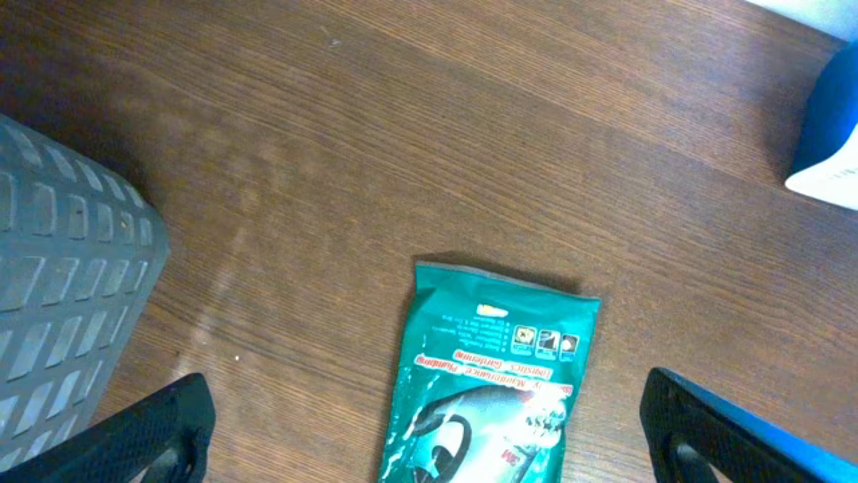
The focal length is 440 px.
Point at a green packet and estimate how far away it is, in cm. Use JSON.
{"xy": [499, 330], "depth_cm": 31.3}
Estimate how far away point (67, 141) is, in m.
0.332
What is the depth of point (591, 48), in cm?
36.1
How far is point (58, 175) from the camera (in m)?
0.203
